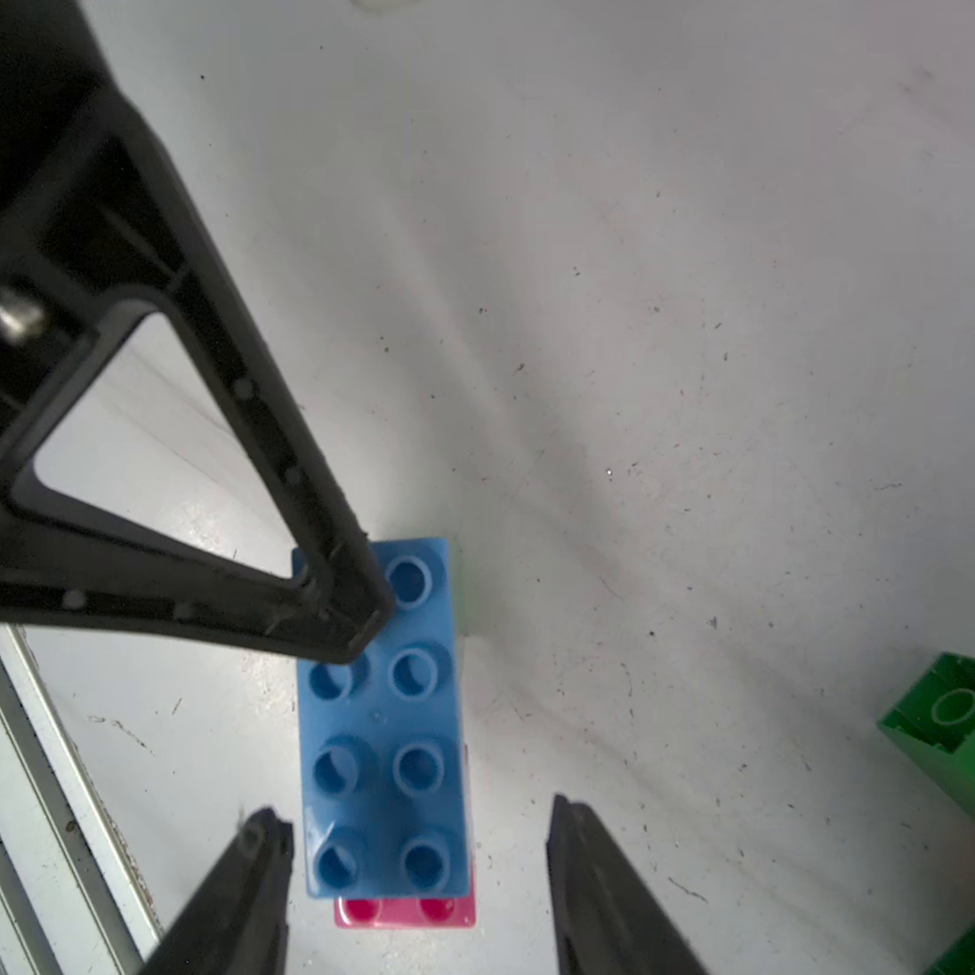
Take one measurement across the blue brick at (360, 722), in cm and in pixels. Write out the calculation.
Real size ≈ 3.1 cm
Edge pixels: (300, 726), (460, 716)
Size in pixels = √((460 − 300)² + (726 − 716)²) = 160 px
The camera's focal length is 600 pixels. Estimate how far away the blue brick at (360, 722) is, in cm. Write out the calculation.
Depth = focal length × real size ÷ size in pixels = 600 × 3.1 ÷ 160 = 11.6 cm
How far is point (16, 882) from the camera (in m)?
0.223
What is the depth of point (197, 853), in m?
0.214
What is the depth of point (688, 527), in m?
0.204
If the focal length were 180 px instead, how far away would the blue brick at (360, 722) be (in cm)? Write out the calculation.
Depth = focal length × real size ÷ size in pixels = 180 × 3.1 ÷ 160 = 3.5 cm
